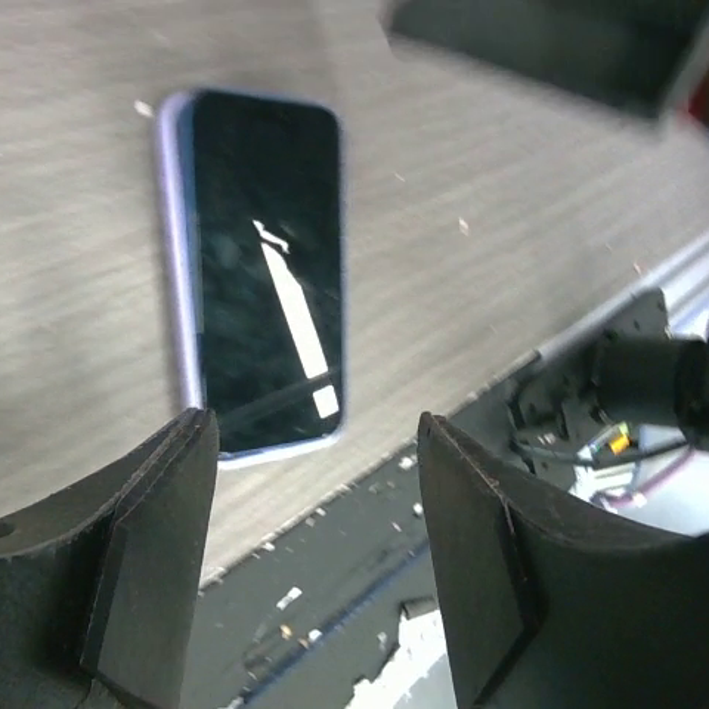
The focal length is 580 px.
The physical width of the phone comes out to 76 millimetres.
